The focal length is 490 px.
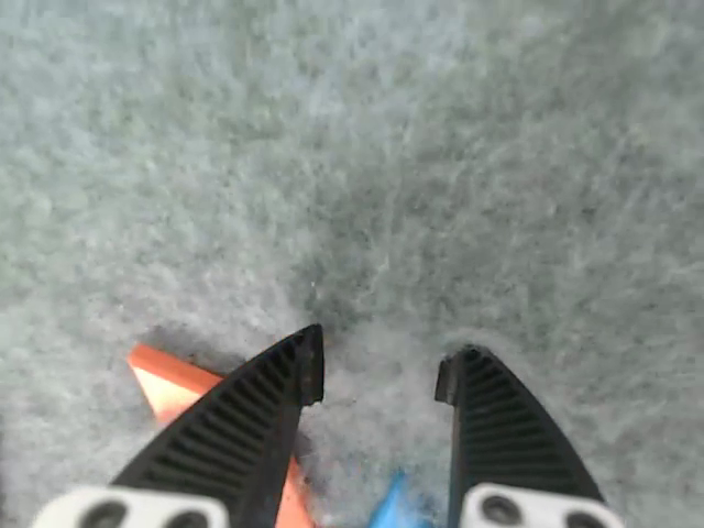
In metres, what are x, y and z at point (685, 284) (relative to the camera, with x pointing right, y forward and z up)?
(0.079, 0.121, -0.005)

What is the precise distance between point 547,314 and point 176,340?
94mm

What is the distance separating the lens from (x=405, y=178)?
4.58 inches

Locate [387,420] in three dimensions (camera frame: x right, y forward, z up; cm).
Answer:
(0.7, 13.3, -4.2)

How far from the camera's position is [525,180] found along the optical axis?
0.116 metres

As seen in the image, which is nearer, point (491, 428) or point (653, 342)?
point (491, 428)

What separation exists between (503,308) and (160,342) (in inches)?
3.47

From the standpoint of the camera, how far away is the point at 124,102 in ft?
0.368

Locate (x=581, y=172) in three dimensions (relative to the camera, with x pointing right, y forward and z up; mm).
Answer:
(51, 115, 21)

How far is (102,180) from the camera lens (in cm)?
11.7

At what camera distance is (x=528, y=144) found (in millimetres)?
114

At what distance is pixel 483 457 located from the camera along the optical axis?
0.087m

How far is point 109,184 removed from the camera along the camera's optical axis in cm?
11.7

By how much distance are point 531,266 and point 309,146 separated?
6.1 cm

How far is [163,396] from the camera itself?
126 mm

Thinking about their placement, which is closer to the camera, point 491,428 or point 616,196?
point 491,428

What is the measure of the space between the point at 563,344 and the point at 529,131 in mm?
54

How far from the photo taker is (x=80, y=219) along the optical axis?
0.120 m

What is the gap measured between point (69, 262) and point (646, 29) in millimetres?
144
